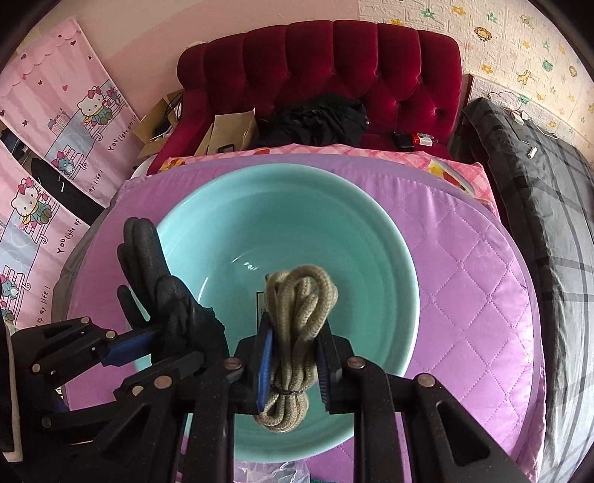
pixel of the purple quilted mat - (468, 299)
pixel of the red sofa - (355, 73)
estimated depth of the point at (295, 177) - 229 millimeters
the point at (388, 332)/the point at (459, 296) farther from lens - the point at (459, 296)
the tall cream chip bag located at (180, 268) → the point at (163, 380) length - no tall cream chip bag visible
